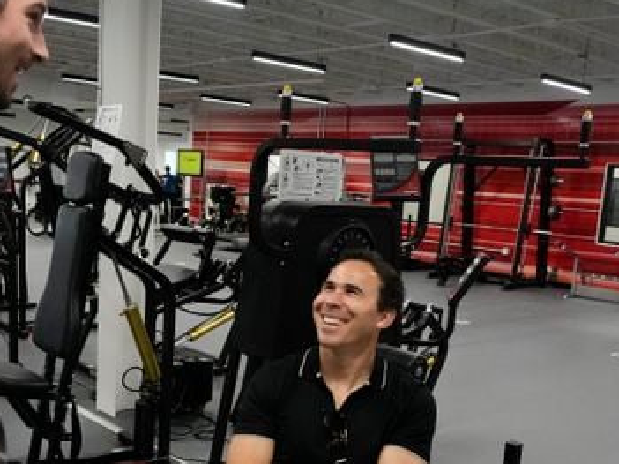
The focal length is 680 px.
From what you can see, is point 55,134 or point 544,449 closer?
point 55,134

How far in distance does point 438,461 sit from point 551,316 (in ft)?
17.9

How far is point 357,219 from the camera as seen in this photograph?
2424 mm

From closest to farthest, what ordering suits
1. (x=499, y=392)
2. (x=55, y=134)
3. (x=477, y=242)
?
1. (x=55, y=134)
2. (x=499, y=392)
3. (x=477, y=242)

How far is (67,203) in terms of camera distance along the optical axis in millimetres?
2741

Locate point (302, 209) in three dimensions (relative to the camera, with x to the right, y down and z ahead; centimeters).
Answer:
(-3, -7, 231)

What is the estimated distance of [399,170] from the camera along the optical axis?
92.7 inches

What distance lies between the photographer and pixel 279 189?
2.46 meters

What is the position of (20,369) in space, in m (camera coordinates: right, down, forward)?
(-1.11, 0.53, 2.48)

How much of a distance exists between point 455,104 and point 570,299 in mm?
5269

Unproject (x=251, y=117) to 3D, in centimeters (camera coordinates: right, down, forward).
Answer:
(-160, -297, 1823)

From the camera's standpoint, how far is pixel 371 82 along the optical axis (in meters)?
14.5

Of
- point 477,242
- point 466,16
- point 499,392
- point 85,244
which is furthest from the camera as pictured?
point 477,242

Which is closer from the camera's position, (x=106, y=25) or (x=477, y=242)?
(x=106, y=25)

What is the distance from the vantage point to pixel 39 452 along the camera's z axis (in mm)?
3079

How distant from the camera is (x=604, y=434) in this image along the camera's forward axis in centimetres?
432

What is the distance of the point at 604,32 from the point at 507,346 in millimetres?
4993

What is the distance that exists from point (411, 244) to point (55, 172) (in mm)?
3043

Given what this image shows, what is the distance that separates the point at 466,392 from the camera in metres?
5.03

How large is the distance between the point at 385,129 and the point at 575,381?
9.77 m

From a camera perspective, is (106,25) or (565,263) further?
(565,263)

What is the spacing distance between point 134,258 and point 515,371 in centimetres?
383

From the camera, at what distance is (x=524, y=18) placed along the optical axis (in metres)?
9.25
